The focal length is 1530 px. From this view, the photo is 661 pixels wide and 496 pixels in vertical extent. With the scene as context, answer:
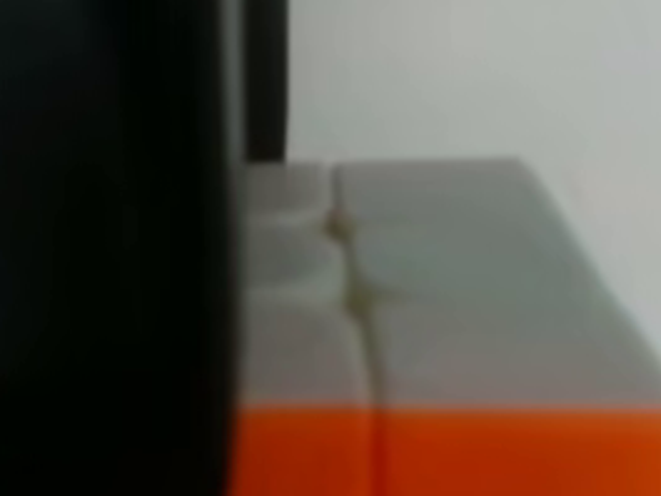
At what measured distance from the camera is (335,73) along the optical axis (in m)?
0.42

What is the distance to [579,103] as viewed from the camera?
424 millimetres

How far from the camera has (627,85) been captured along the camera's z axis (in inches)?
16.76

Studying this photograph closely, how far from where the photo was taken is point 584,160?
42.2 centimetres

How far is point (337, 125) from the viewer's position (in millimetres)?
416

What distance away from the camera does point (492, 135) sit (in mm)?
420

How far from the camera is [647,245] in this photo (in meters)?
0.42

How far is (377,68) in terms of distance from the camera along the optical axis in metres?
0.42
